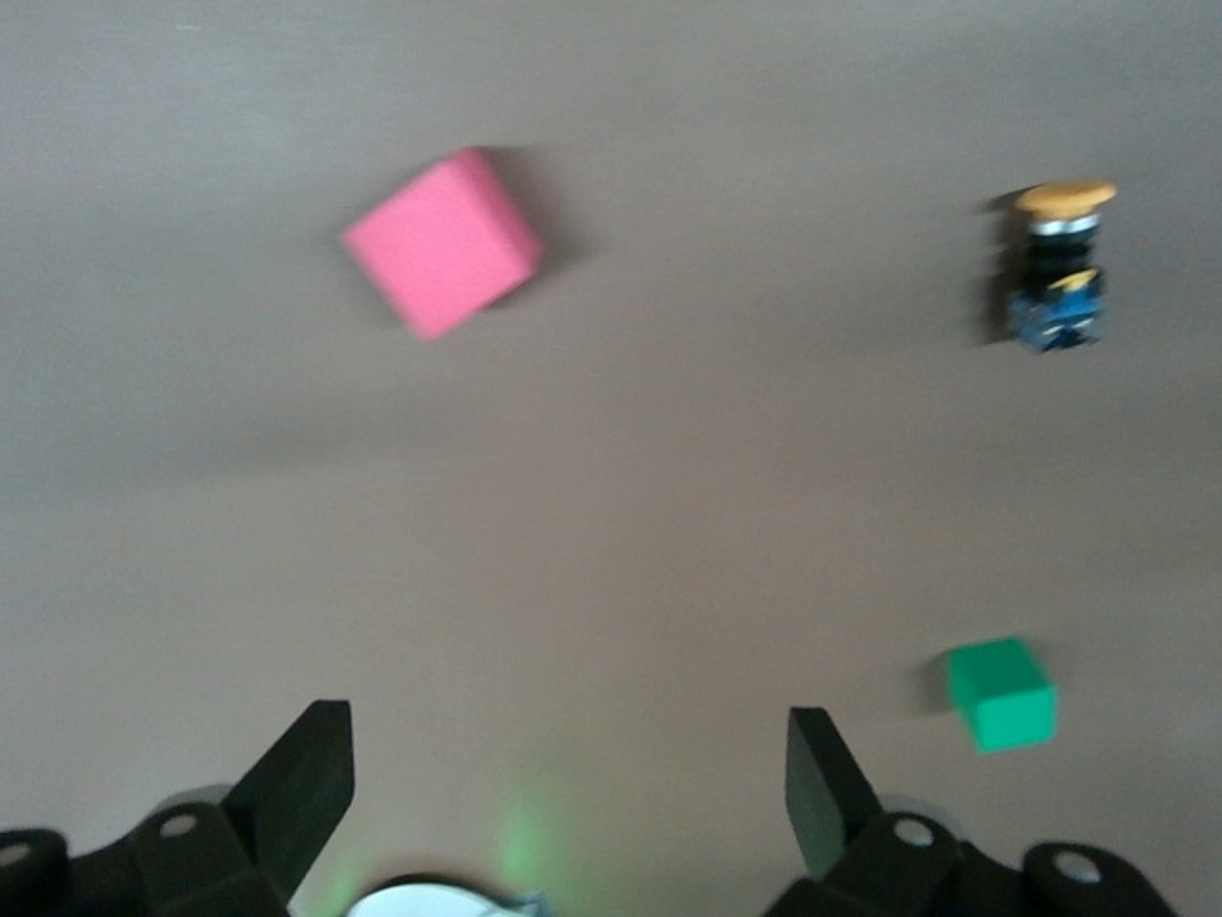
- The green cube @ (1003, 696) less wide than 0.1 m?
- Yes.
